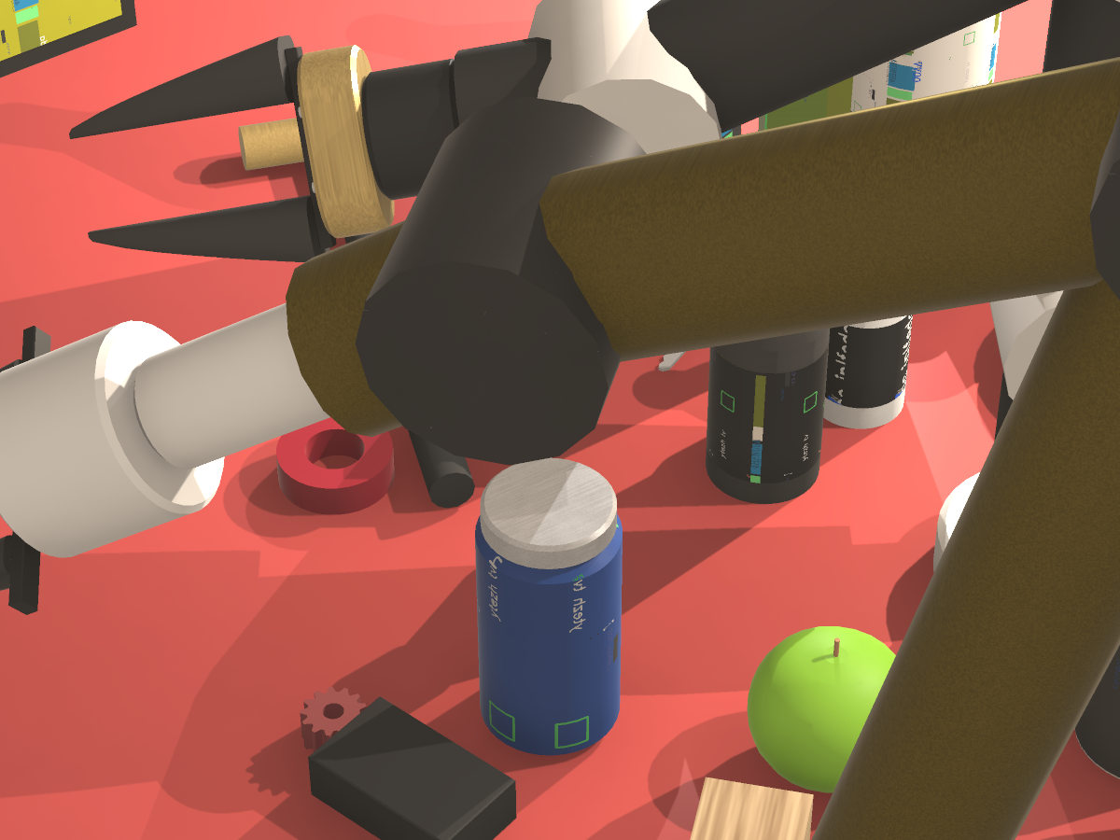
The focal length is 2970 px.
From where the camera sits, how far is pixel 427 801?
4.557 ft

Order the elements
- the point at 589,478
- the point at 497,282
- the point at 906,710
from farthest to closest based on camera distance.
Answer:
1. the point at 589,478
2. the point at 906,710
3. the point at 497,282

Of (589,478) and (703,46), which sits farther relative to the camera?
(589,478)

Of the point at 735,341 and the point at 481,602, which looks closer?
the point at 735,341

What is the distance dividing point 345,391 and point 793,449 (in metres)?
0.628

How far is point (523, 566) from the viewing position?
1365mm

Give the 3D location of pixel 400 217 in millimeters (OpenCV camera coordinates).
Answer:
(-95, -121, 1770)

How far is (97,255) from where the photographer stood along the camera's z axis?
1.743m

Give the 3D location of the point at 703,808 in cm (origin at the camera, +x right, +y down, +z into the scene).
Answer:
(6.5, 17.7, 135.6)

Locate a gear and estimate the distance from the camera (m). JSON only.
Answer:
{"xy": [328, 715], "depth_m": 1.454}

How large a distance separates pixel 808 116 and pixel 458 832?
0.450m

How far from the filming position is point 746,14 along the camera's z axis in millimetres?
1277

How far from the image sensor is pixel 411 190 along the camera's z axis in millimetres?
1328

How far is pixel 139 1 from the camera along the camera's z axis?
6.376ft

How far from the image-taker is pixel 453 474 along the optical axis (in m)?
1.564

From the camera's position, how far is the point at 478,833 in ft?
4.568

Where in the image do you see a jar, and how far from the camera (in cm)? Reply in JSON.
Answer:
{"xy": [549, 606], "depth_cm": 137.2}

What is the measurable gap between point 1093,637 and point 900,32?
0.419 metres

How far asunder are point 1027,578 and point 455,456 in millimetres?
694
